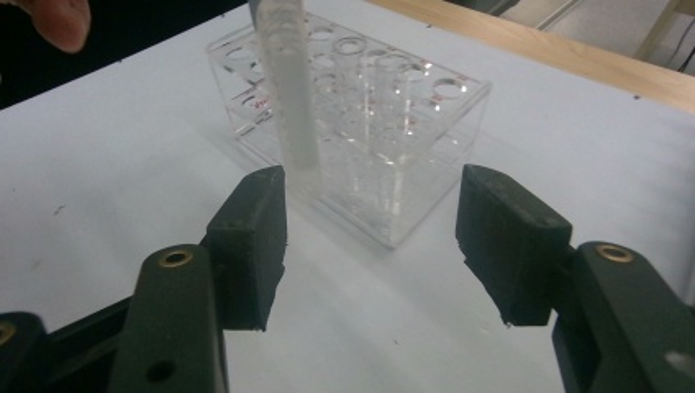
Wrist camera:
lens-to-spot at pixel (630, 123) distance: 269 mm.
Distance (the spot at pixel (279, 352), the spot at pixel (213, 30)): 354 mm.
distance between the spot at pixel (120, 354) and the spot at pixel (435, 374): 152 mm.
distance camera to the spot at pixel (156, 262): 69 mm.
